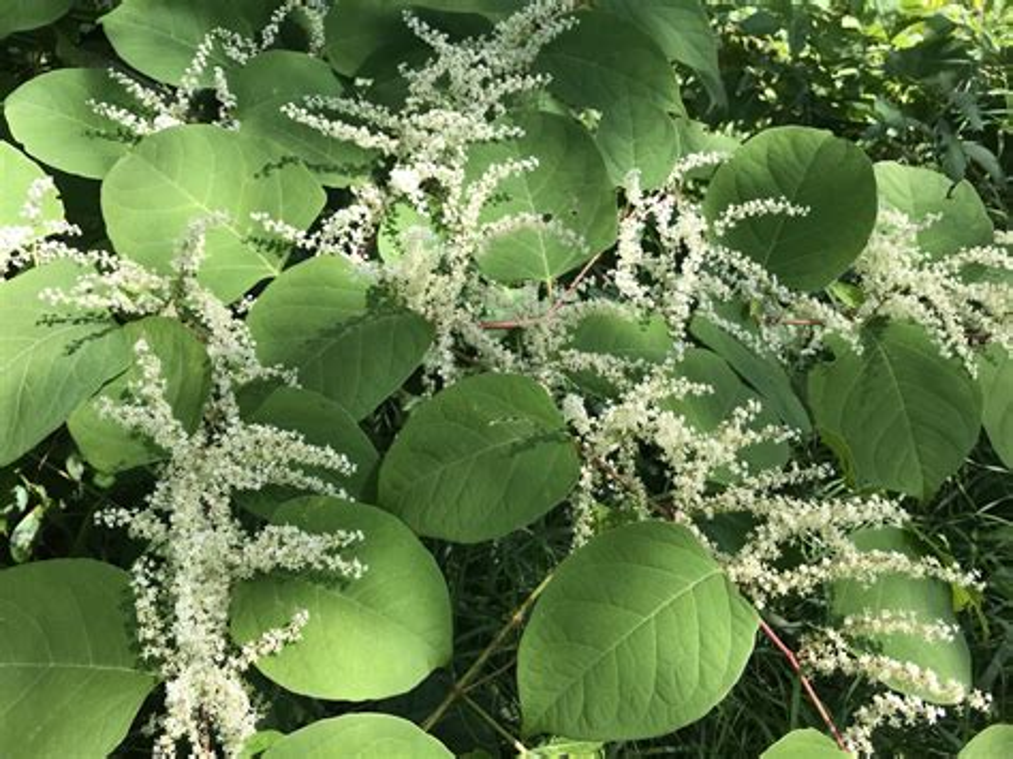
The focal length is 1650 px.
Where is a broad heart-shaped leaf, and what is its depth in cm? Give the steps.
Pixel: (633, 638)
Edge pixels: (522, 715), (723, 576)
Apparent span = √((723 - 522)² + (715 - 576)²) = 244 px
True span ≈ 11.5 cm
Distance from the camera = focal length · true span / apparent span = 1650 · 11.5 / 244 = 77.8 cm
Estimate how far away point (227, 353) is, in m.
0.855
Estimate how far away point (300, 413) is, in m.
0.847
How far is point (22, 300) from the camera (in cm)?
87.6
